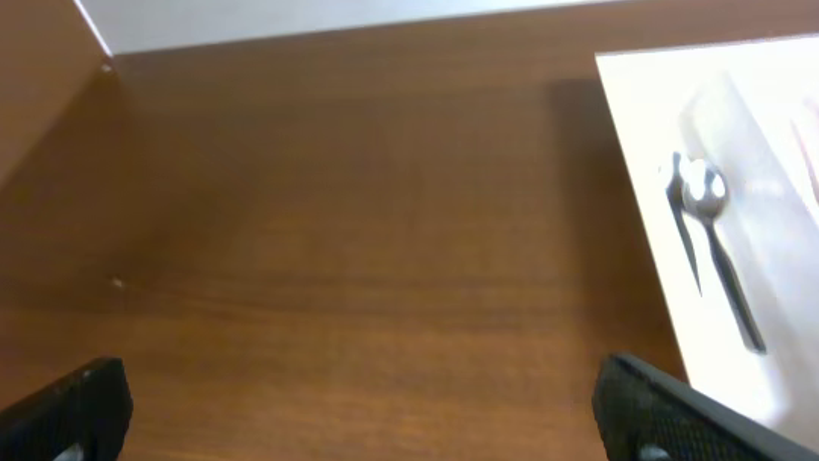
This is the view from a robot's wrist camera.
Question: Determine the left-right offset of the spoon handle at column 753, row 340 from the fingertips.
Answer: Right by 23.1 cm

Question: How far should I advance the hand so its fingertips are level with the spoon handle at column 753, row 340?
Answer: About 15.5 cm

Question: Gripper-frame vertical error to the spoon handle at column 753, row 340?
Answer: Down by 12.6 cm

